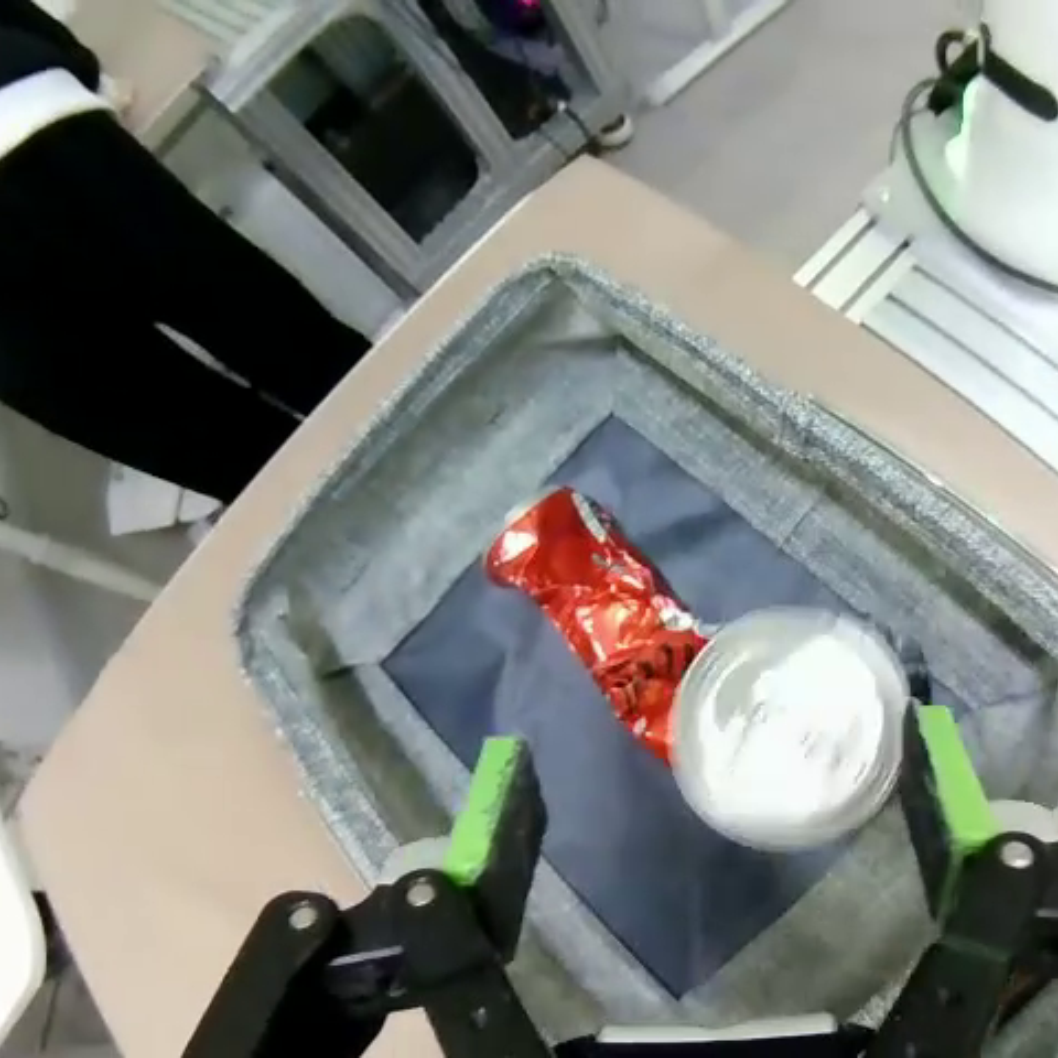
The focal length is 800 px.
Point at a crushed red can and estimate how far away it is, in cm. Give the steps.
Location: (563, 552)
Edges: (576, 651), (659, 575)
Span in pixels = √((659 − 576)² + (651 − 575)²) = 113 px
Actual span ≈ 4.4 cm
Distance from the camera = focal length × actual span / span in pixels = 800 × 4.4 / 113 = 31.2 cm
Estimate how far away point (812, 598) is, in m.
0.309
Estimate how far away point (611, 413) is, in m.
0.364
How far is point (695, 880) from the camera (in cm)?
29.1
